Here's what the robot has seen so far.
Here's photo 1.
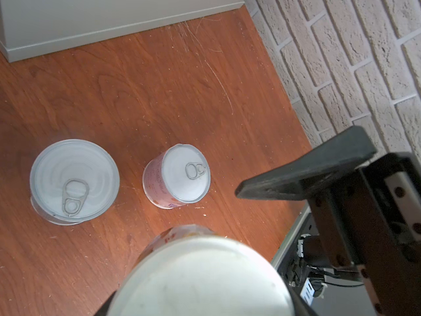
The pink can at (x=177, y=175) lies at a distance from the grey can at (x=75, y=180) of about 4.4in.
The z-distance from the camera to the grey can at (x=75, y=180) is 8.2in.
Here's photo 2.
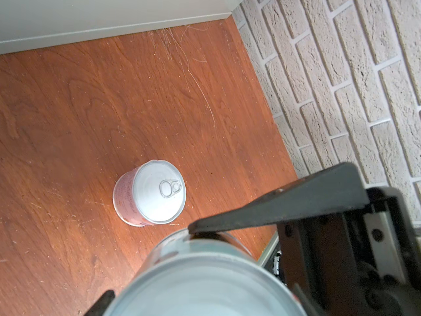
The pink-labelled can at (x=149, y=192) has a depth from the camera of 10.3in.
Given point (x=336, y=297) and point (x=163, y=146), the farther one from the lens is point (x=163, y=146).
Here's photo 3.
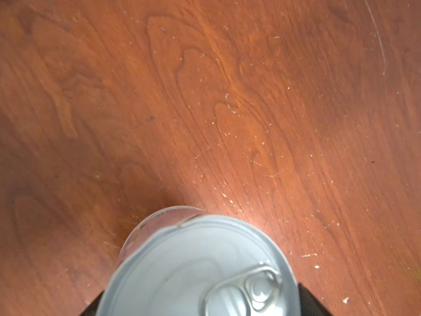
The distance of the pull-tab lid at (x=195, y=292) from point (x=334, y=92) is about 9.2in.
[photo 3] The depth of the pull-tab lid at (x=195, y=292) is 2.9in.
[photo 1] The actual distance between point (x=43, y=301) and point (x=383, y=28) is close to 29.3in.
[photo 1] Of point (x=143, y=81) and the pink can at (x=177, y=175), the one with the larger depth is point (x=143, y=81).
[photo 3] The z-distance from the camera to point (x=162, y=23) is 6.7in.
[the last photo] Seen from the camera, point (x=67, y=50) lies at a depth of 5.7in.
